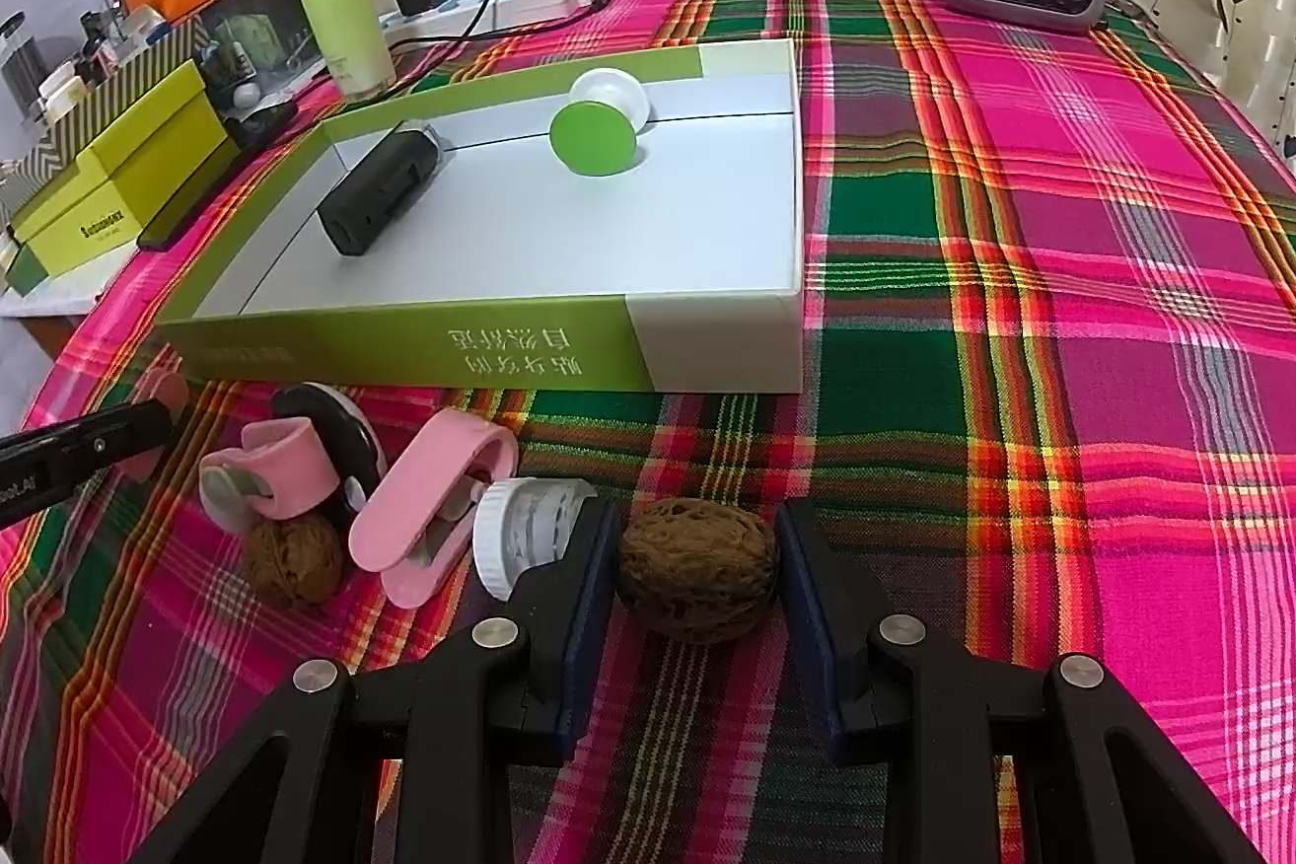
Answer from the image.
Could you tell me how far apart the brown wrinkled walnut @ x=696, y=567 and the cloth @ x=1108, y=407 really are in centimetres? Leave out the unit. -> 11.3
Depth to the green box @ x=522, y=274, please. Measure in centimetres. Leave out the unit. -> 19.8
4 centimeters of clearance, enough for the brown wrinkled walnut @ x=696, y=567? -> yes
